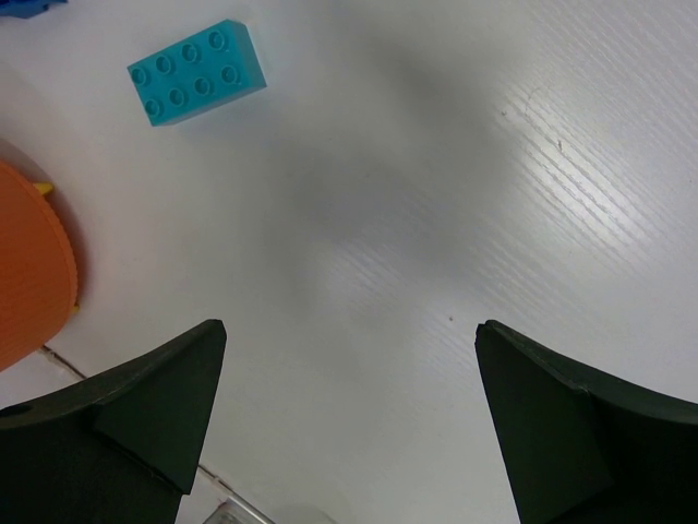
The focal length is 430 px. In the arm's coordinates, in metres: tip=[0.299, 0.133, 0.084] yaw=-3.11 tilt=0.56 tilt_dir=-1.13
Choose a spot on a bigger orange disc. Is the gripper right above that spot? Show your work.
Bigger orange disc: at (37, 261)
Going straight down, the gripper lands at: (393, 246)
Offset right in the picture ≈ -0.203 m
Offset up in the picture ≈ -0.011 m
Picture right, in the arm's axes = (cos(yaw), sin(yaw)) = (cos(-3.11), sin(-3.11)) = (-1.000, -0.032)
Picture up, in the arm's axes = (-sin(yaw), cos(yaw)) = (0.032, -1.000)
Move = offset right × picture right + offset up × picture up = -0.203 × (-1.000, -0.032) + (-0.011) × (0.032, -1.000) = (0.203, 0.017) m
Target = tip + move = (0.299, 0.133) + (0.203, 0.017) = (0.502, 0.150) m
Distance to move = √(0.203² + 0.017²) = 0.204 m
Lined up (within 0.02 m)? 0.204 ≥ 0.02, so no
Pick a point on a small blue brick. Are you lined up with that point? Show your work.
Small blue brick: at (209, 70)
Going straight down, the gripper lands at: (393, 246)
Offset right in the picture ≈ -0.090 m
Offset up in the picture ≈ 0.091 m
Picture right, in the arm's axes = (cos(yaw), sin(yaw)) = (cos(-3.11), sin(-3.11)) = (-1.000, -0.032)
Picture up, in the arm's axes = (-sin(yaw), cos(yaw)) = (0.032, -1.000)
Move = offset right × picture right + offset up × picture up = -0.090 × (-1.000, -0.032) + 0.091 × (0.032, -1.000) = (0.093, -0.088) m
Target = tip + move = (0.299, 0.133) + (0.093, -0.088) = (0.392, 0.045) m
Distance to move = √(0.093² + (-0.088)²) = 0.128 m
Lined up (within 0.02 m)? 0.128 ≥ 0.02, so no
